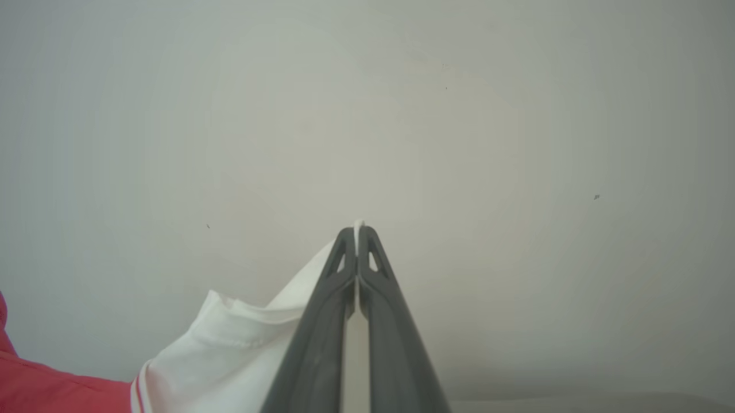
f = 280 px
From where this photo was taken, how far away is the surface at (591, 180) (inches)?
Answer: 13.7
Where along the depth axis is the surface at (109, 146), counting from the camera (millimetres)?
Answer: 474
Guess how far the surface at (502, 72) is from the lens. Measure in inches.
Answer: 13.1
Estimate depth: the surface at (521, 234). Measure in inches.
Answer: 15.2
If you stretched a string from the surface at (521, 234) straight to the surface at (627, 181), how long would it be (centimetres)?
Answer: 13.9
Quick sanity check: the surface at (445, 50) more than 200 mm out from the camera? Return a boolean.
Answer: true
